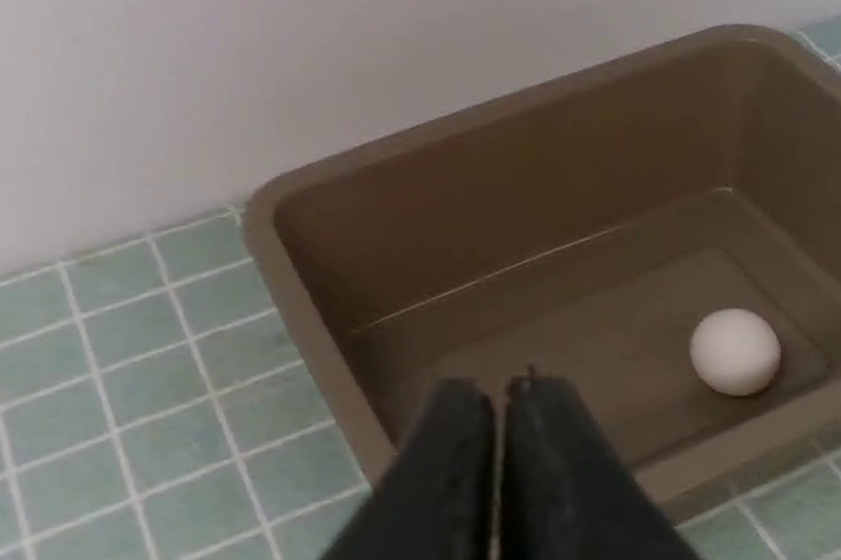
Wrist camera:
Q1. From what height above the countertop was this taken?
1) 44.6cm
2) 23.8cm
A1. 1

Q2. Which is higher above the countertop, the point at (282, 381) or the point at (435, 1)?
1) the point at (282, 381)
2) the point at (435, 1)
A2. 2

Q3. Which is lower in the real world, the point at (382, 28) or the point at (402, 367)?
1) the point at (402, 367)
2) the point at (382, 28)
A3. 1

